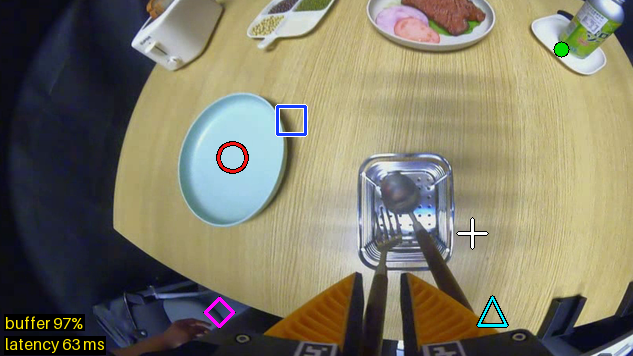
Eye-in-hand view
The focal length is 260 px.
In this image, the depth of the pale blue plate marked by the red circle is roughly 14.9 in.
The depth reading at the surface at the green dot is 8.3 in.
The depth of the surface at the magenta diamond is 32.1 in.
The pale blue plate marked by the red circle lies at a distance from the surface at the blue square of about 4.4 in.
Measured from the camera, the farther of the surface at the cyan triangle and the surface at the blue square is the surface at the blue square.
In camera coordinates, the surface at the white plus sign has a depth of 9.8 in.
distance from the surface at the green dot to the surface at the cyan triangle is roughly 18.6 in
